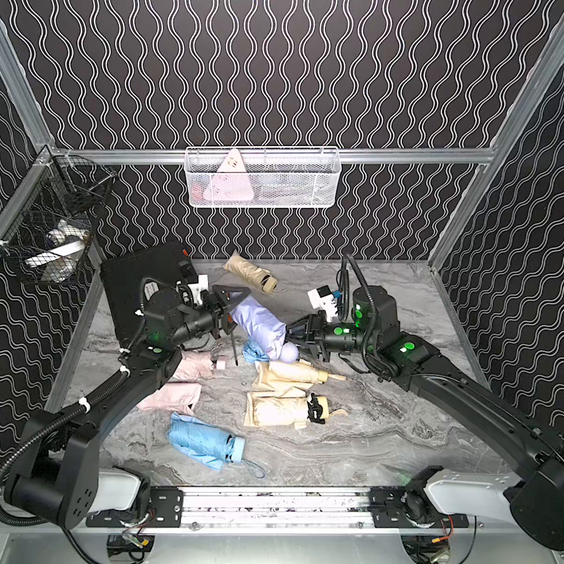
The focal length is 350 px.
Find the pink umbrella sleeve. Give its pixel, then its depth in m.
(182, 397), 0.873 m
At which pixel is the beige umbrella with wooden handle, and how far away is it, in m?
(265, 408), 0.858 m
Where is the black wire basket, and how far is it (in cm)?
(46, 234), 85.6 cm
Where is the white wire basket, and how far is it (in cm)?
(268, 173), 96.1 cm
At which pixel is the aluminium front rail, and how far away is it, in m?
(205, 510), 0.769 m
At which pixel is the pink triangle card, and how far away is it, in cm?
(230, 182), 88.3 cm
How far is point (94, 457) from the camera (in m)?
0.444
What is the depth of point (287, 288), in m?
1.152
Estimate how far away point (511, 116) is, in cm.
87.7
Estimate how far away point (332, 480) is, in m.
0.796
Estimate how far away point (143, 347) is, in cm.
64.9
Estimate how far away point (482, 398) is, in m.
0.482
